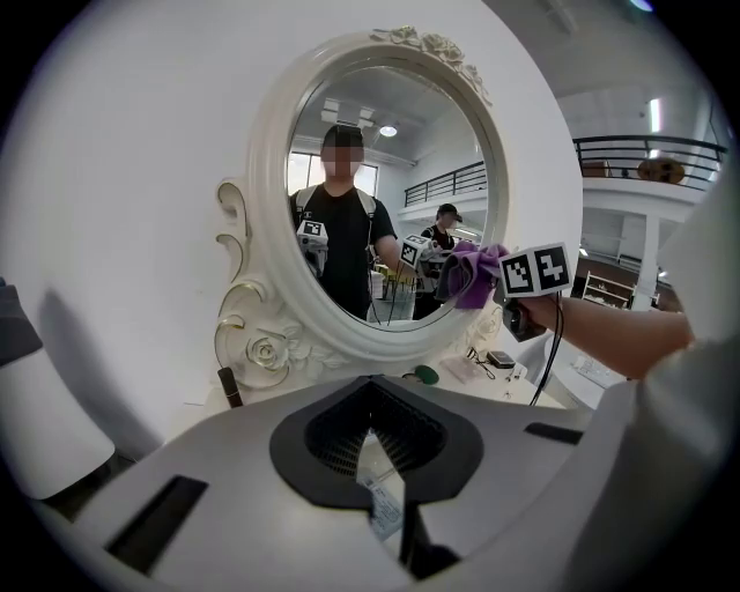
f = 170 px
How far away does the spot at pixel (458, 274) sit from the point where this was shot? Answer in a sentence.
The distance between the lens and the spot at pixel (458, 274) is 36.6 centimeters.
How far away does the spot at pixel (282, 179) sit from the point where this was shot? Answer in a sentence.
The distance between the lens and the spot at pixel (282, 179) is 17.7 centimeters.
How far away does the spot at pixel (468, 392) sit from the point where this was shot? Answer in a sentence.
The distance between the lens and the spot at pixel (468, 392) is 29.9 centimeters.
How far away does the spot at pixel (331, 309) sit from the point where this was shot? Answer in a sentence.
The distance between the lens and the spot at pixel (331, 309) is 24.6 centimeters.
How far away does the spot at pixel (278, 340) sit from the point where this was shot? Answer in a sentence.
The distance between the lens and the spot at pixel (278, 340) is 22.9 centimeters.
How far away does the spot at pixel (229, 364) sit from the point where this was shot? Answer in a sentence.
The distance between the lens and the spot at pixel (229, 364) is 21.6 centimeters.
